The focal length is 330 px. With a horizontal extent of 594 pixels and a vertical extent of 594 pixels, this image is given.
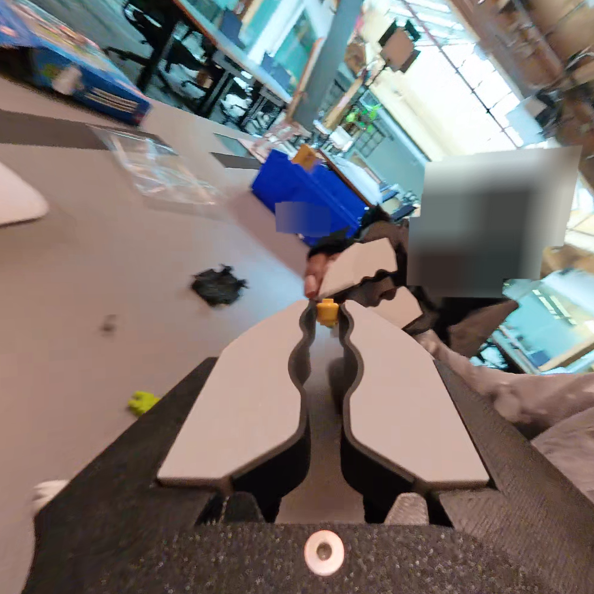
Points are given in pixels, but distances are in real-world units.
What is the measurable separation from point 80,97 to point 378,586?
2.012 feet

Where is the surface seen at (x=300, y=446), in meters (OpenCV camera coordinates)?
(0.001, 0.033, 0.069)

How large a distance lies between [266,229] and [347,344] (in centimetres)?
60.1

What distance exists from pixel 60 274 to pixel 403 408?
0.285 m

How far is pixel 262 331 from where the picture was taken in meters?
0.107

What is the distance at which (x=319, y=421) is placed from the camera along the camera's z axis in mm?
342

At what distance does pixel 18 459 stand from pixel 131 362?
8.9 centimetres

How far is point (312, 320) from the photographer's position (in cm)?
12.4

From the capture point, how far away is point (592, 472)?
25.1 centimetres

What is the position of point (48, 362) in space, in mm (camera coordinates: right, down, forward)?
(-150, 43, 216)

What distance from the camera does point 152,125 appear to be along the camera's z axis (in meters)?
0.658

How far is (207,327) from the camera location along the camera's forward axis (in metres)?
0.335

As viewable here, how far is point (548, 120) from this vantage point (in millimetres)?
3740

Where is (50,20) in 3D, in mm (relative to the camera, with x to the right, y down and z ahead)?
(-315, -356, 507)

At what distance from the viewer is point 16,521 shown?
152 millimetres

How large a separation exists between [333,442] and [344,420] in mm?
289

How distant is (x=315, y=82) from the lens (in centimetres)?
108.7

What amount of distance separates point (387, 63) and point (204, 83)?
223.9cm
